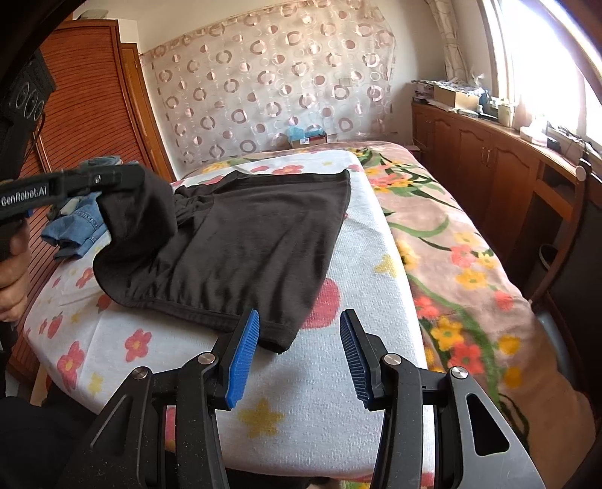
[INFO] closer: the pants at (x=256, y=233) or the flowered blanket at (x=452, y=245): the pants
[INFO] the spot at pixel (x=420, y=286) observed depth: 19.7 inches
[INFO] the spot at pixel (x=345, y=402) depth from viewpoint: 4.7 inches
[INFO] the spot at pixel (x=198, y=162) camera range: 83.5 inches
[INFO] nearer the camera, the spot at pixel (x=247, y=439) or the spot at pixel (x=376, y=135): the spot at pixel (x=247, y=439)
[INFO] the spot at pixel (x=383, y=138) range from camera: 74.7 inches
